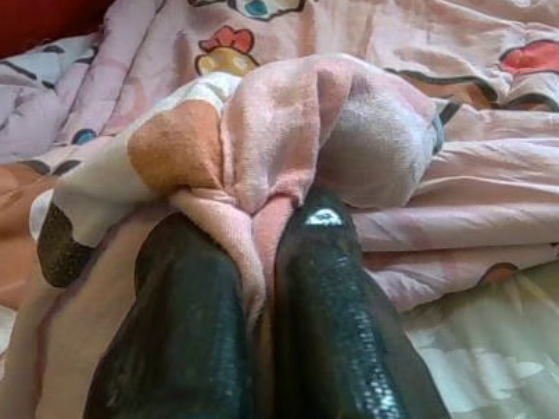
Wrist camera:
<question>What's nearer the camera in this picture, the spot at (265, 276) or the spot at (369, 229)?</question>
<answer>The spot at (265, 276).</answer>
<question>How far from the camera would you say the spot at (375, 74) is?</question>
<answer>Roughly 10.9 centimetres.</answer>
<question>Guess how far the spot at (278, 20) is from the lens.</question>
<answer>Roughly 60.7 centimetres.</answer>
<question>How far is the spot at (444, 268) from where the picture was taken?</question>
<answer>Roughly 39.3 centimetres.</answer>
